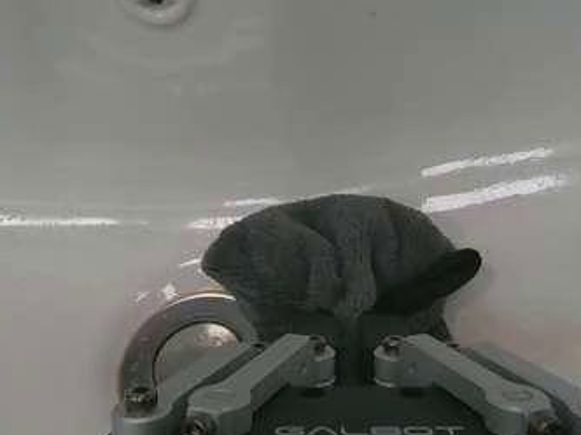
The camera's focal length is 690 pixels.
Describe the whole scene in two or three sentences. A robot gripper with grey metal fingers and the word GALBOT on its body reaches into a glossy, pale basin that looks like a sink. A crumpled dark grey cloth is at the gripper's fingertips, partly covering a shiny metal ring. Bright streaks of light reflect off the basin, and part of a round hole shows at the top edge.
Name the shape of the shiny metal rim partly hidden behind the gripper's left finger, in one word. Round
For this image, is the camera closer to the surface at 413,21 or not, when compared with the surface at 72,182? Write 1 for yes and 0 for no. 1
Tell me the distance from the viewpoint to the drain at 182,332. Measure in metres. 0.266
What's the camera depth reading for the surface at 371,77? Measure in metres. 0.241
